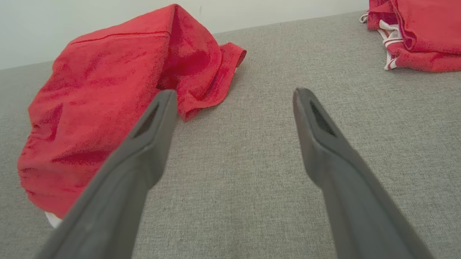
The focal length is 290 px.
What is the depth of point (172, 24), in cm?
27.3
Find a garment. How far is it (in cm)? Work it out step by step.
Position in the image: (155, 53)
Edge pixels: (18, 165), (204, 28)
Apparent size = sqrt((204 - 18)^2 + (165 - 28)^2) = 231 px
Physical size: about 20.0 cm
Distance from the camera = focal length * physical size / apparent size = 290 * 20.0 / 231 = 25.1 cm
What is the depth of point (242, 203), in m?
0.201
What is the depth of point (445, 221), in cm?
17.0
